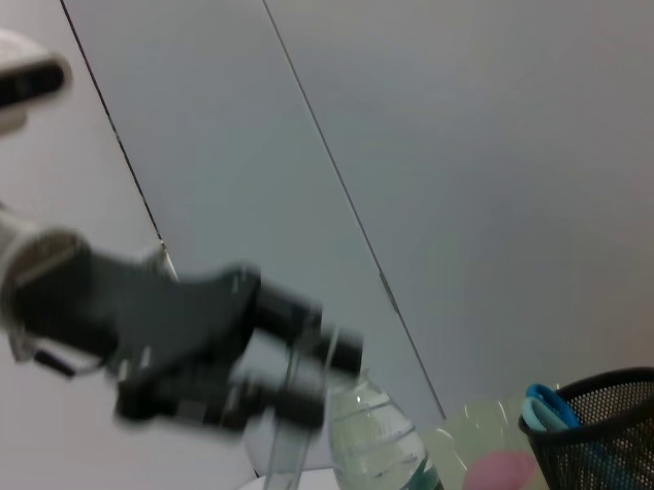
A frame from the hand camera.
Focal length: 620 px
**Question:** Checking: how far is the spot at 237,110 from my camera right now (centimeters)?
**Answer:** 78.1cm

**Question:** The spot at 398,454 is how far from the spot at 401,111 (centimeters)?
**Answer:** 35.3cm

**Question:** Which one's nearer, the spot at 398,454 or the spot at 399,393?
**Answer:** the spot at 398,454

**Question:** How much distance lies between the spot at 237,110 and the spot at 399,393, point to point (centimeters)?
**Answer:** 39.4cm

